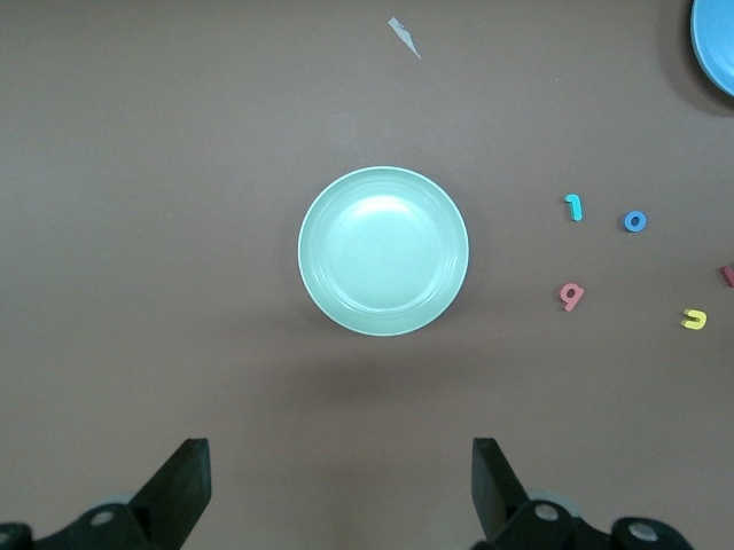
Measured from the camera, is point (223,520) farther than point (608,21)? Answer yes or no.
Yes.
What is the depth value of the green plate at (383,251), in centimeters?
53.5 cm.
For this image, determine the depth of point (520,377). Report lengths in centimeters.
56.3 cm.
